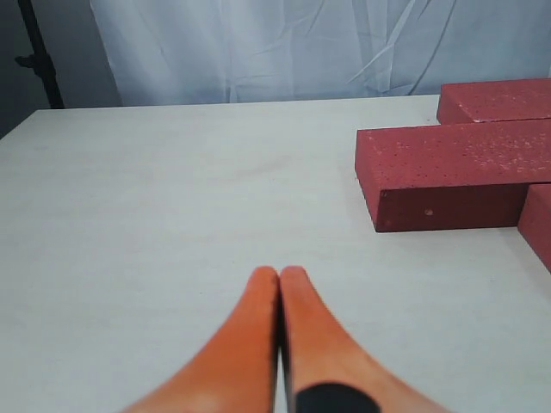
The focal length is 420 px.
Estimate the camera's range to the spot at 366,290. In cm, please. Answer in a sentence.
It's about 34.2cm away.
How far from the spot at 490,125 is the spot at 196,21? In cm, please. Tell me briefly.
Around 43.7cm, point to point.
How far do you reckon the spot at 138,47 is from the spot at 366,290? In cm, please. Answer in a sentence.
My estimate is 53.3cm.
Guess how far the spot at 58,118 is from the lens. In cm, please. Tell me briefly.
67.4cm from the camera.
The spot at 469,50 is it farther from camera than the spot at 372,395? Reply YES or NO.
YES
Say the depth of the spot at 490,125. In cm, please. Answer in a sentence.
The depth is 46.0cm.
